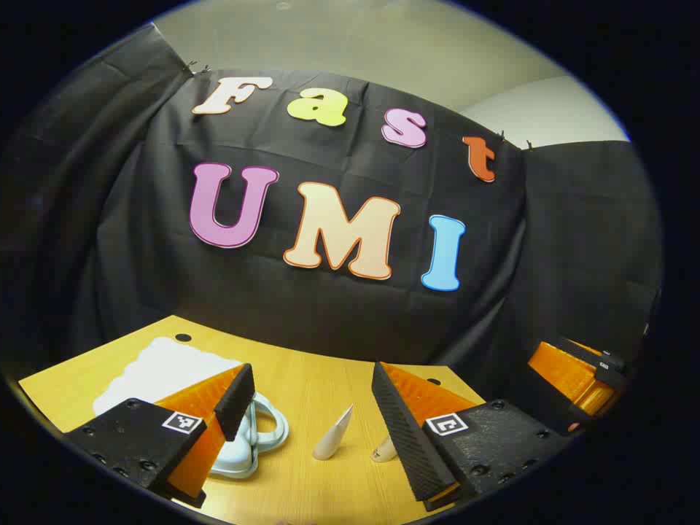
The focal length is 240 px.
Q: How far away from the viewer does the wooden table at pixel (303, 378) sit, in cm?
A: approximately 56.3 cm
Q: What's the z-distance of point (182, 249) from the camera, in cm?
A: approximately 66.4 cm
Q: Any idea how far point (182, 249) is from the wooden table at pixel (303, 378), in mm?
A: approximately 636 mm
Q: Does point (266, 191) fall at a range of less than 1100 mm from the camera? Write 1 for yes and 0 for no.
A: 1
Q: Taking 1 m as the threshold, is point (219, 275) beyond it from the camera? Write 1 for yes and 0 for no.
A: 0
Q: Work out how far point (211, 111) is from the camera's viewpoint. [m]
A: approximately 0.588 m
